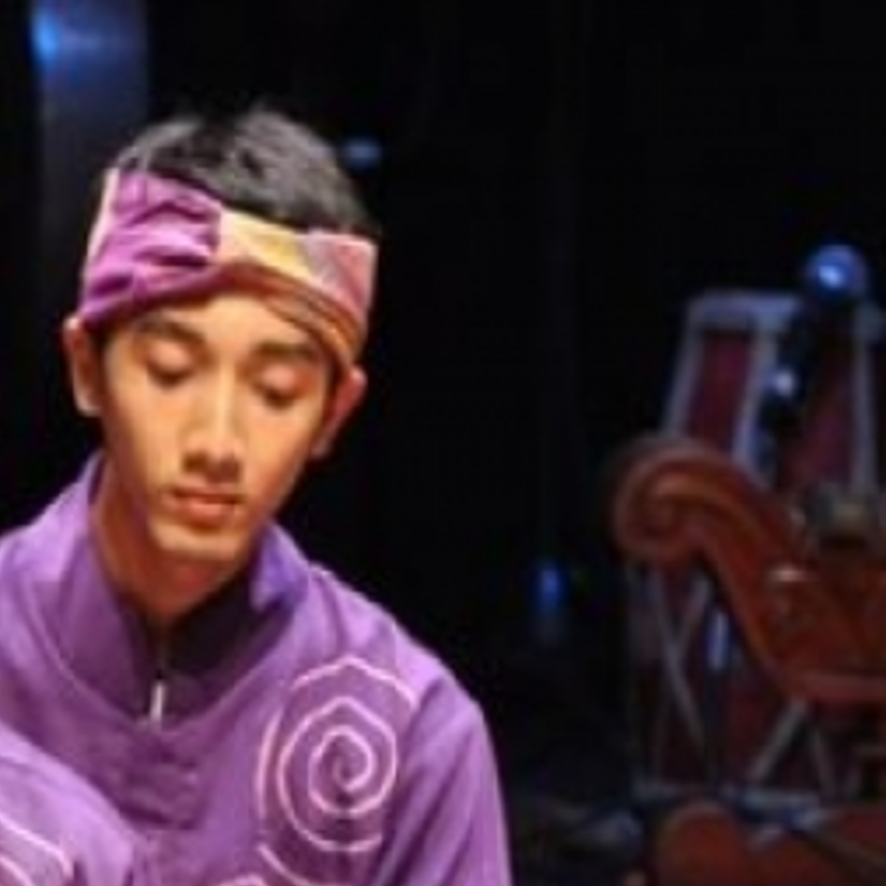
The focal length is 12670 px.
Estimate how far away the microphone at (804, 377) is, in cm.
1540.6
